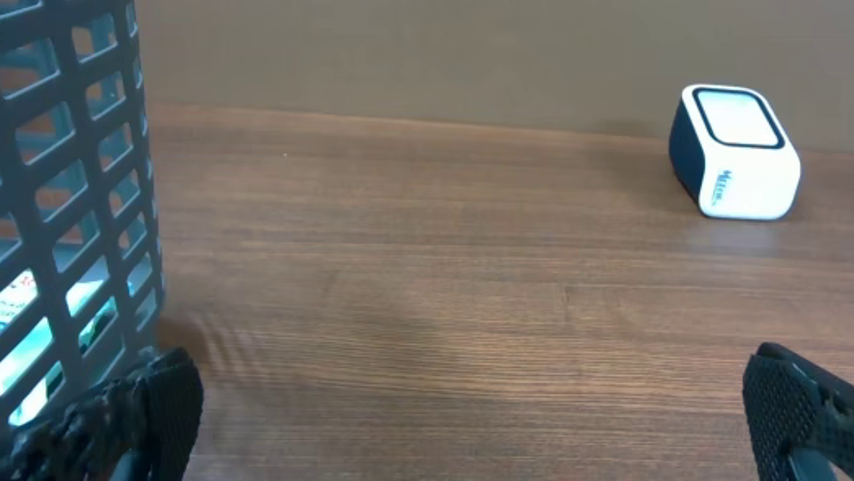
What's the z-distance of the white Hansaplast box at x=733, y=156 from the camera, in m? From the lens, the white Hansaplast box at x=733, y=156 is about 0.460 m away.
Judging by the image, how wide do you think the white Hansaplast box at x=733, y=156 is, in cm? The real-world width of the white Hansaplast box at x=733, y=156 is close to 11.3 cm.
